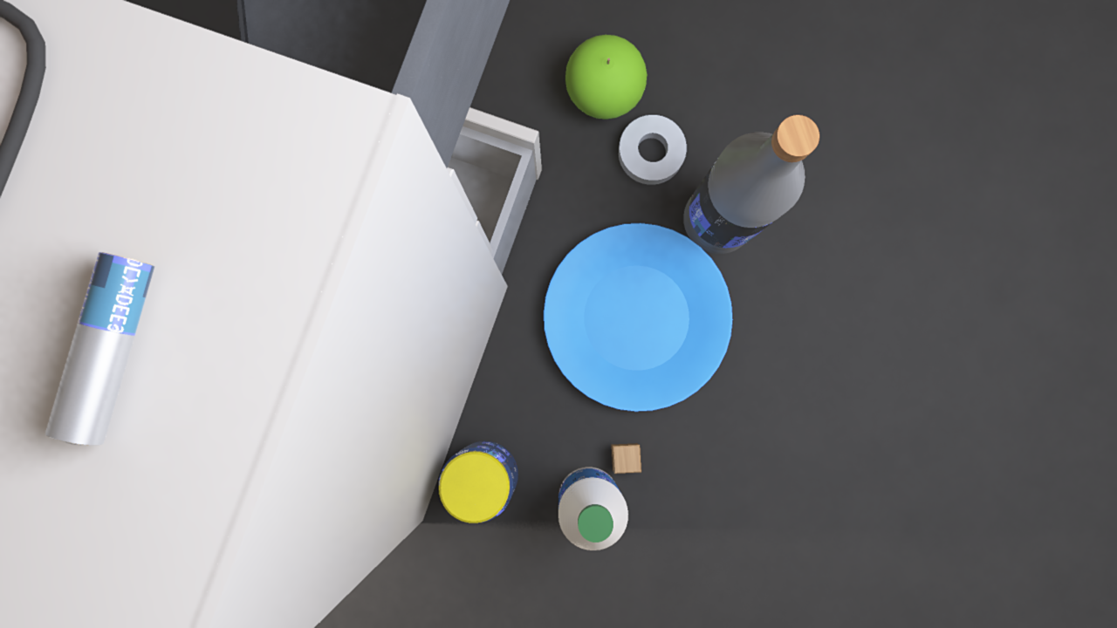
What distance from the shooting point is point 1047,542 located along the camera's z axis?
2.867ft

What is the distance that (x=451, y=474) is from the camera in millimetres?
762

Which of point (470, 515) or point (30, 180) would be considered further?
point (470, 515)

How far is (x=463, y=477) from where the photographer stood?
2.499ft

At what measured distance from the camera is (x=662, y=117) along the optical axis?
0.89 m

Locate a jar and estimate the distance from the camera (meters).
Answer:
(478, 481), 0.761 meters

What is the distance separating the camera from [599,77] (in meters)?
0.84

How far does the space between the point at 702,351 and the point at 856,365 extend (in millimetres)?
165

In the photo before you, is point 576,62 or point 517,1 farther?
point 517,1

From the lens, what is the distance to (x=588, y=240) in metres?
0.88

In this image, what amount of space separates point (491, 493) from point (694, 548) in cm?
24.4

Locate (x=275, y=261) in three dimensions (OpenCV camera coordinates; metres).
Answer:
(-0.103, -0.019, 0.306)

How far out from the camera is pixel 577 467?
88.1 centimetres

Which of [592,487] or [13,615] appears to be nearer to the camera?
[13,615]

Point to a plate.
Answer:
(638, 317)

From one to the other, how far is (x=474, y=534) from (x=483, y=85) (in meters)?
0.48

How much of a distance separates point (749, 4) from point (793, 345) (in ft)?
1.23

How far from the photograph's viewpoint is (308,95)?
1.022 feet

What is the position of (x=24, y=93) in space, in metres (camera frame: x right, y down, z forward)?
(-0.193, -0.080, 0.306)
